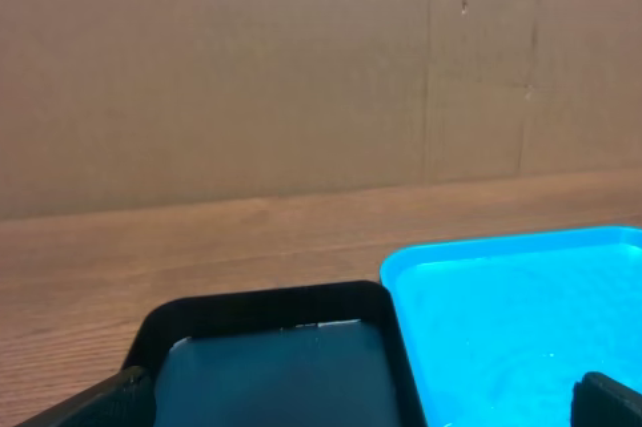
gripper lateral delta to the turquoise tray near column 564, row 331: Right 16.1 centimetres.
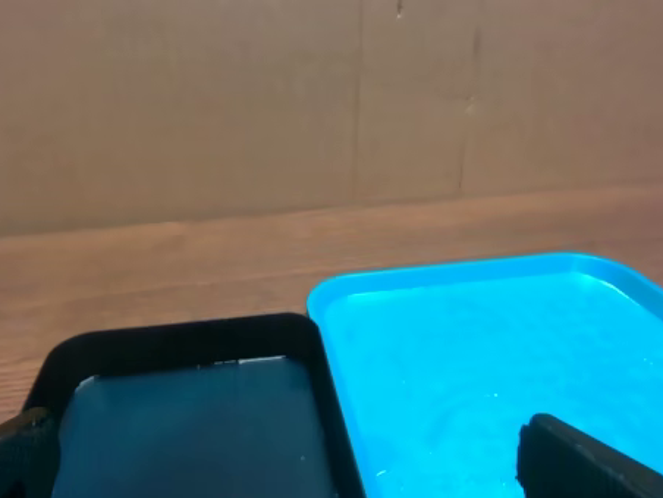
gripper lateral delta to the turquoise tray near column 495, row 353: Right 15.7 centimetres.
